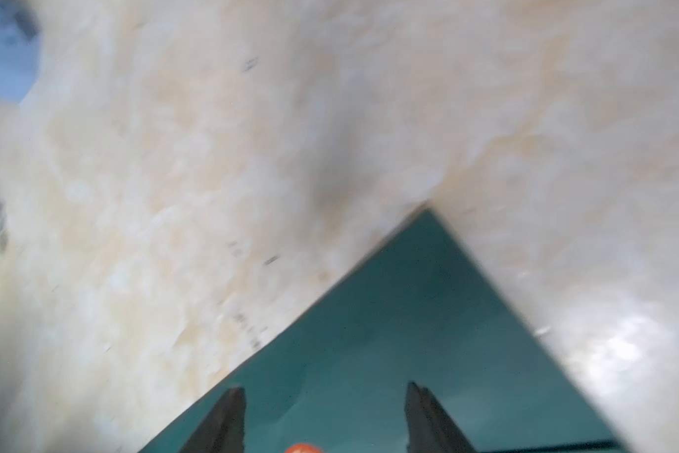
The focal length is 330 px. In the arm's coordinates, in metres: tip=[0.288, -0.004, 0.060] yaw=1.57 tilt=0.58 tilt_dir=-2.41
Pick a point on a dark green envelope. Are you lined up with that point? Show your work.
Dark green envelope: pixel (414, 320)
Where the gripper would land: (364, 339)
Offset right in the picture: about 0.021 m
Offset up in the picture: about 0.010 m
Picture right, in the arm's axes = (cos(yaw), sin(yaw)) = (cos(1.57), sin(1.57)) = (0.001, 1.000)
Picture up, in the arm's axes = (-sin(yaw), cos(yaw)) = (-1.000, 0.001)
Move = offset right * picture right + offset up * picture up = 0.021 * (0.001, 1.000) + 0.010 * (-1.000, 0.001) = (-0.010, 0.021) m
Goal = tip + move = (0.288, -0.004) + (-0.010, 0.021) = (0.278, 0.017) m
Length of the move = sqrt((-0.010)^2 + 0.021^2) = 0.023 m
Lined up (within 0.02 m)? 0.023 >= 0.02, so no
